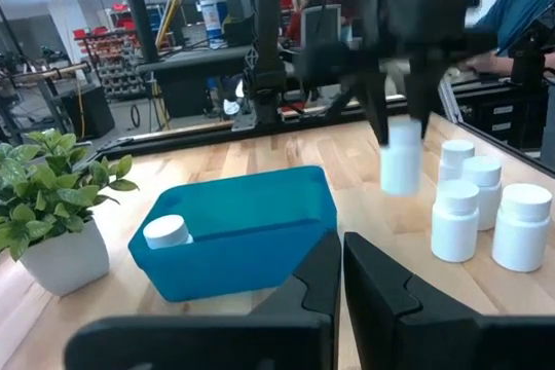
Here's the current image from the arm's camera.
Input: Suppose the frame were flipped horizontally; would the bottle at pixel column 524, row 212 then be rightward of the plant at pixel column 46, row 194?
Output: no
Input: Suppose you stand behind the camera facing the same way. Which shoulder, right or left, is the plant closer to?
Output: left
